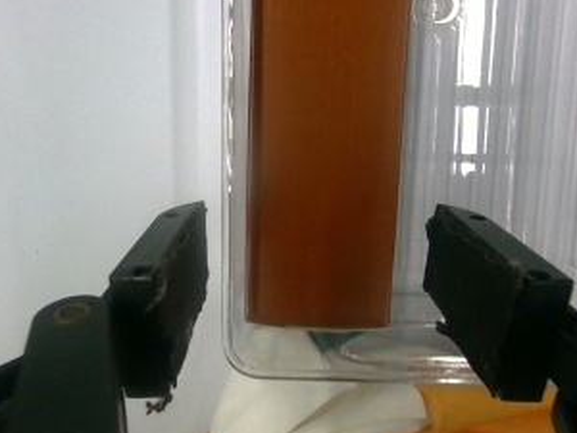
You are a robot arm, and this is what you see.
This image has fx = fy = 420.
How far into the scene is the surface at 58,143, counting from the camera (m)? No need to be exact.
About 0.19 m from the camera.
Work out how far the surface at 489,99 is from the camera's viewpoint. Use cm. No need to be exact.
About 19 cm from the camera.
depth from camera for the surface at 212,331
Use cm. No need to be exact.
About 20 cm from the camera.
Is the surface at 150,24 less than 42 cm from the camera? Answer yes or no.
yes
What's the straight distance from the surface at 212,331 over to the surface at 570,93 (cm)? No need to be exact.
Close to 20 cm.
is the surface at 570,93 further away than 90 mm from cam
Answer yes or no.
yes
